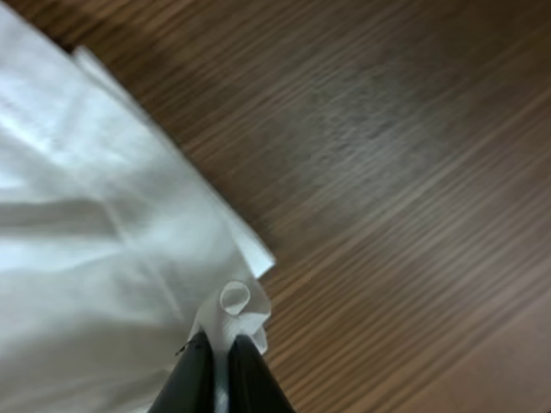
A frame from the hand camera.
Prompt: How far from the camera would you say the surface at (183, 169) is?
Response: 14.3 centimeters, roughly.

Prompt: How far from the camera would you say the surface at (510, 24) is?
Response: 18.1 centimeters, roughly.

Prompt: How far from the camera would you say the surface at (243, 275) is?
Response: 16.6 centimeters, roughly.

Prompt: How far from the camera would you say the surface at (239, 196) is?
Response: 16.2 centimeters, roughly.

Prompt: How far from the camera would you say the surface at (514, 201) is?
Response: 22.9 centimeters, roughly.

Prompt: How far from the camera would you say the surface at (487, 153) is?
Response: 20.6 centimeters, roughly.

